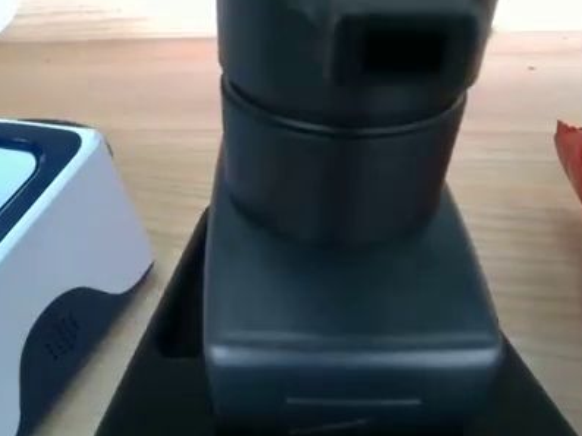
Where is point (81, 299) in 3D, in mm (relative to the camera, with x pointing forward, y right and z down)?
(159, -71, 28)

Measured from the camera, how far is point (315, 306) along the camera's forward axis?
61 millimetres

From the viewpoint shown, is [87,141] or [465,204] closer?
[87,141]

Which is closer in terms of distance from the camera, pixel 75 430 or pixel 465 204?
pixel 75 430

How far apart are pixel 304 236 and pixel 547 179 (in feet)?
0.729

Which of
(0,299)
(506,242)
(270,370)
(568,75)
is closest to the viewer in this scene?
(270,370)

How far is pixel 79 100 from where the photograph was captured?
338 millimetres

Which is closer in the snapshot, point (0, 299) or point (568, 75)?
point (0, 299)

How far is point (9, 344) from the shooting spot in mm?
132

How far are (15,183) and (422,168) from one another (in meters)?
0.136

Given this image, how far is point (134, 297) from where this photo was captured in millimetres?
193

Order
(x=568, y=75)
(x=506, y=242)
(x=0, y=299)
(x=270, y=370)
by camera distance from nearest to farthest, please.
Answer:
(x=270, y=370)
(x=0, y=299)
(x=506, y=242)
(x=568, y=75)

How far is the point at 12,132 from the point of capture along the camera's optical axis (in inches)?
6.50

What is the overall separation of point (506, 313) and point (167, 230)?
14.9 centimetres

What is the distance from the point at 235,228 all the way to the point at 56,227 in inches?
3.84

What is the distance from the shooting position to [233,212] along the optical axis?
7.2 cm

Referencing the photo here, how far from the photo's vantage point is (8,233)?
0.431 feet

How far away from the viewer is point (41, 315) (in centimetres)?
14.2

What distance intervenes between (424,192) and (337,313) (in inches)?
0.81

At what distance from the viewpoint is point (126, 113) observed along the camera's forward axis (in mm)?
320

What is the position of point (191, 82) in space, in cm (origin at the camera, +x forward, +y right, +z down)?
(35.5, -7.4, -10.0)

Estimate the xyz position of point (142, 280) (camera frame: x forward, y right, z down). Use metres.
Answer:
(0.194, -0.061, 0.026)

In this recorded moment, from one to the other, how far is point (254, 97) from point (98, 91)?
0.328m
